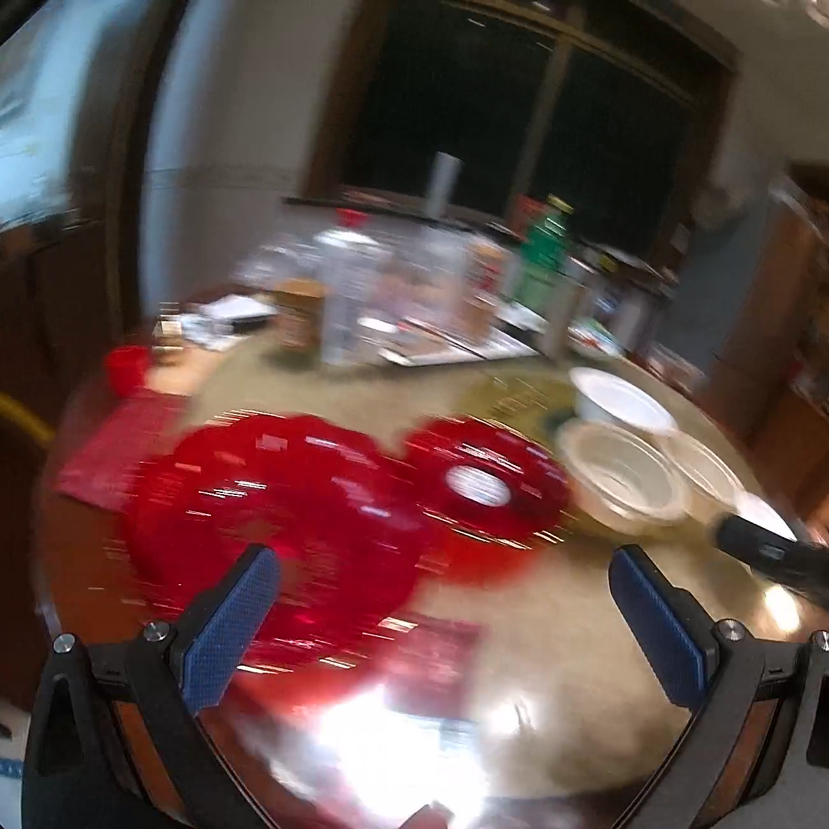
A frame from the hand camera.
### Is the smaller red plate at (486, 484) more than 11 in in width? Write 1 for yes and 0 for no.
0

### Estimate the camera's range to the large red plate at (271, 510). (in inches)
10.3 in

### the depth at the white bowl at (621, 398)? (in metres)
0.538 m

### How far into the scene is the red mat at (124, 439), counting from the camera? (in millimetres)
288 mm

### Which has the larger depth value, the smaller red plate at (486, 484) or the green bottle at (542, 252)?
the green bottle

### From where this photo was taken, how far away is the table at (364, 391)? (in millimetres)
490 mm

